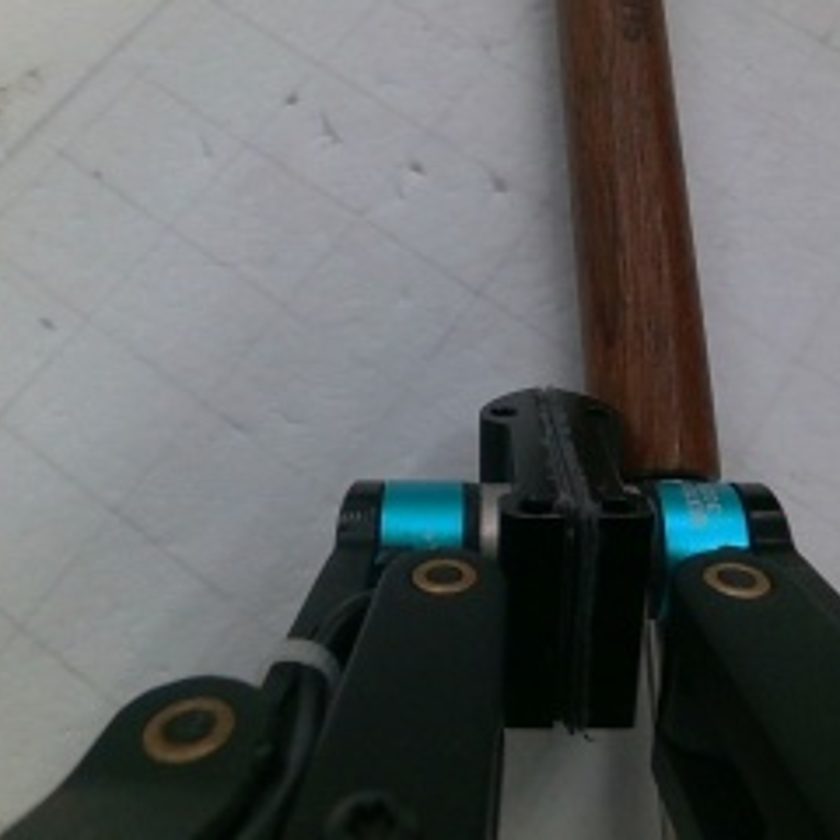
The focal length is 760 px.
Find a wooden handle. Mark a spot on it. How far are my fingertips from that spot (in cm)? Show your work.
Where the fingertips would meet: pixel (534, 470), depth ≈ 11.4 cm
Wooden handle: pixel (631, 215), depth ≈ 9.8 cm
Ahead = object depth - fingertip depth = 9.8 - 11.4 = -1.6 cm
Right of the fingertips ≈ 1.1 cm
Down from the fingertips ≈ -3.4 cm
Distance = √(ahead² + right² + down²) = √((-1.6)² + 1.1² + (-3.4)²) = 3.9 cm
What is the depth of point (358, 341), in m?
0.118
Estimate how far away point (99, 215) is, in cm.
12.3
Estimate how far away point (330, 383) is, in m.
0.116
